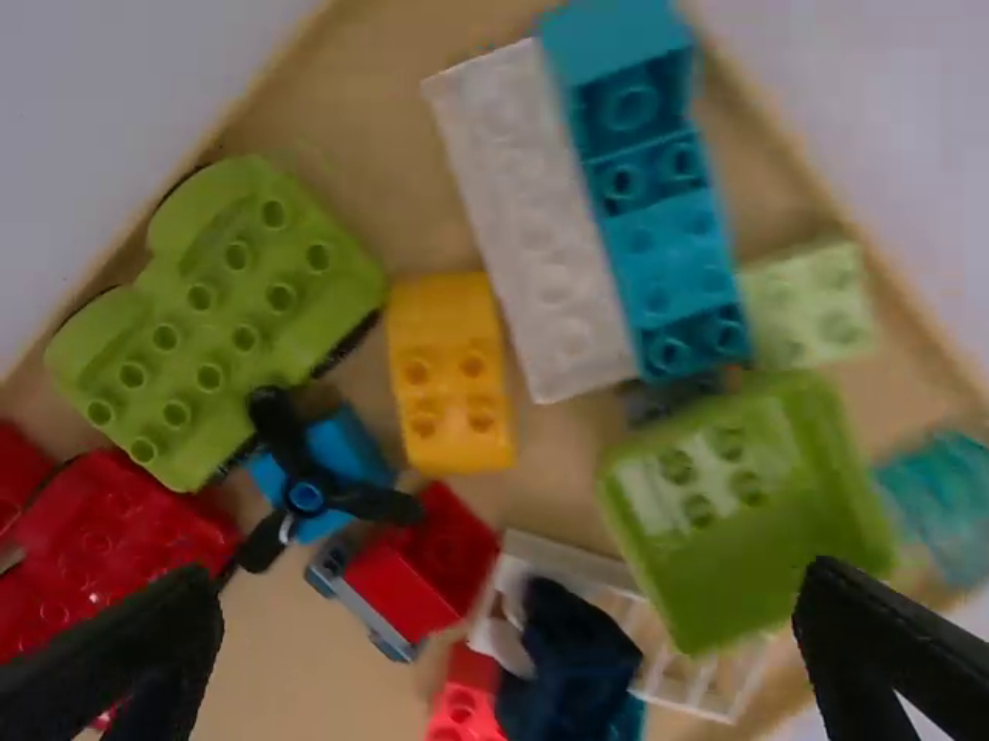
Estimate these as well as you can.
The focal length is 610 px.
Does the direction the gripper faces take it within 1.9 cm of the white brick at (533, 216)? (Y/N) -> N
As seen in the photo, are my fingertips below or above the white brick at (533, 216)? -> below
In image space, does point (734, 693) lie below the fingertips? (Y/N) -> Y
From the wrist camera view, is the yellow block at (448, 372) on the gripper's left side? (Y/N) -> Y
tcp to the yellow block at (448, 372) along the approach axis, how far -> 8.8 cm
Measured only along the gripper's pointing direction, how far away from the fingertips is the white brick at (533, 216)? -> 10.4 cm
